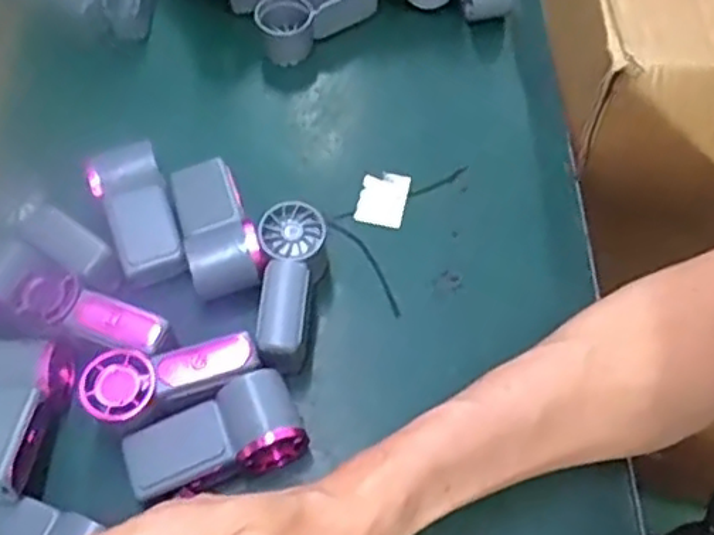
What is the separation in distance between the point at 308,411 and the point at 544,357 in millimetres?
140

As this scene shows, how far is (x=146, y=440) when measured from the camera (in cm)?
42.7

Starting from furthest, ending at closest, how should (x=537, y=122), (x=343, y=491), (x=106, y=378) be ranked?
(x=537, y=122) > (x=106, y=378) > (x=343, y=491)

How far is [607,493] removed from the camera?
0.424 m

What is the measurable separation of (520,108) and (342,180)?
13.6 cm

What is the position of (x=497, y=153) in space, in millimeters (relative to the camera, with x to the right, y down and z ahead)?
(96, -77, 545)

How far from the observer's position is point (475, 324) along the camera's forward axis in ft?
1.587

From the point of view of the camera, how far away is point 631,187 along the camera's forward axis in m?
0.537

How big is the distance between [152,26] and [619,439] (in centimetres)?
43.1

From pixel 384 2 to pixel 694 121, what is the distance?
0.779ft

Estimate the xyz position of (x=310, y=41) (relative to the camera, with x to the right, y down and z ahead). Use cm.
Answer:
(-3.3, -16.4, 58.3)

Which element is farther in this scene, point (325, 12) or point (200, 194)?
point (325, 12)

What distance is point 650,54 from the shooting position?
47.2 cm

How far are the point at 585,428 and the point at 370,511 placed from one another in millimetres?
125

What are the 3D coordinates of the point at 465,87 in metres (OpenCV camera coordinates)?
(0.077, -0.128, 0.567)

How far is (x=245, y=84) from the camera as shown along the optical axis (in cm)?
57.4

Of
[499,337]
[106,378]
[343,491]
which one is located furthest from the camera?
[499,337]

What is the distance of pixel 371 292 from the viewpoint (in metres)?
0.495

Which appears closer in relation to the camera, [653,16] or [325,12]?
[653,16]

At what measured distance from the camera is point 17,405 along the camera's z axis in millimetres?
425

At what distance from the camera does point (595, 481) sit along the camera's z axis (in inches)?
16.74

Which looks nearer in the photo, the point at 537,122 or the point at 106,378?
the point at 106,378

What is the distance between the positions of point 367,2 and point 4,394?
0.360 meters
